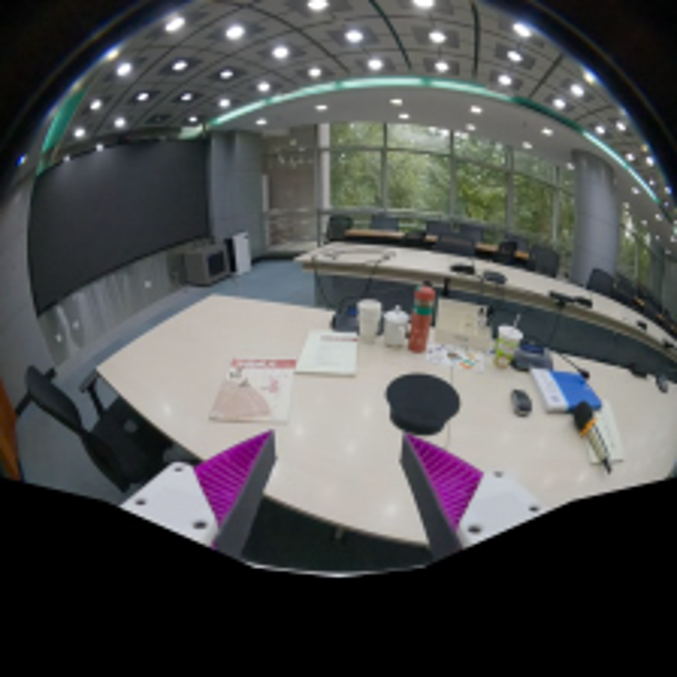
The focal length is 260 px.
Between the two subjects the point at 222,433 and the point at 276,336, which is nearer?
the point at 222,433

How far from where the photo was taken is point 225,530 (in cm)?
6.6

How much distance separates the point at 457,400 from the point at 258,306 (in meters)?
0.999

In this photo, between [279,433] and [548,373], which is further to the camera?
[548,373]

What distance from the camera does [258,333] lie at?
1.018m

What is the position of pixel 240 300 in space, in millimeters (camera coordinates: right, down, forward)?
(-530, -199, 1347)

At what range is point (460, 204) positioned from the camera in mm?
4313

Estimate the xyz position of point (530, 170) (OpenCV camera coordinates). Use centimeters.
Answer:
(387.2, -337.5, 334.5)

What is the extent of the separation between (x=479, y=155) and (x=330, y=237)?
350.9 cm

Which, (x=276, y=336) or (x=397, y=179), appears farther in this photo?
(x=397, y=179)

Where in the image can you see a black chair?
[68,409]

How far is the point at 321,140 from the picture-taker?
4.330 meters

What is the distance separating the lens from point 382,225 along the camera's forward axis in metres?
4.240

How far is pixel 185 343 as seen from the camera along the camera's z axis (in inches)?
37.64

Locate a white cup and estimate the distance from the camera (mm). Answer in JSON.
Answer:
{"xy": [506, 349], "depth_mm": 738}

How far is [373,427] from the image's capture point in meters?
0.603

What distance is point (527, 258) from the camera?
2.910 meters

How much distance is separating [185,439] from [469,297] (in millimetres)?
2291

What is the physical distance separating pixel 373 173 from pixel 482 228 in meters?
2.376

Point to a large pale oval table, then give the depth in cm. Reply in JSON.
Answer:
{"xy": [182, 358], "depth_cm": 86.1}
